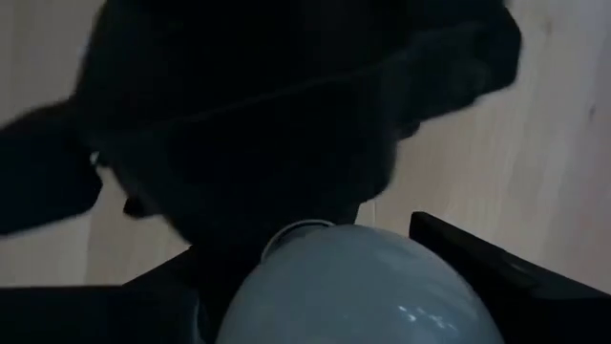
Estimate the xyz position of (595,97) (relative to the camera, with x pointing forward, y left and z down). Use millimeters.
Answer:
(218, -204, -54)

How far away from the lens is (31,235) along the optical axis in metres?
0.170

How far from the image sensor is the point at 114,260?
0.178 meters

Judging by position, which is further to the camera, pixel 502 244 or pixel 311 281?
pixel 502 244

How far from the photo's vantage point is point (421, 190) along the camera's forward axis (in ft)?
0.672

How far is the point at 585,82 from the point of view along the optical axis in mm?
215

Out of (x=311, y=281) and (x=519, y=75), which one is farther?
(x=519, y=75)

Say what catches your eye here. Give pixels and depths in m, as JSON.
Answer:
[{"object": "white dome", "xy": [358, 281], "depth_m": 0.060}]

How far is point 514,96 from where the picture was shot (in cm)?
20.8

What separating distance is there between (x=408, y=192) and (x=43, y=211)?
18.2 centimetres

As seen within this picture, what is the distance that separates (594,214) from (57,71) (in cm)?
36.1

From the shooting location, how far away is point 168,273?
65mm

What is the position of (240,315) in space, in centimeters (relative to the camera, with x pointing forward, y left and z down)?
(6.4, 1.4, 2.9)

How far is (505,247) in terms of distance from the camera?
0.221 meters

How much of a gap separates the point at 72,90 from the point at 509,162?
271 mm

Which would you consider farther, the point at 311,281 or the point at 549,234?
the point at 549,234

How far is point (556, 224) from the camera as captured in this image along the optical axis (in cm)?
22.7
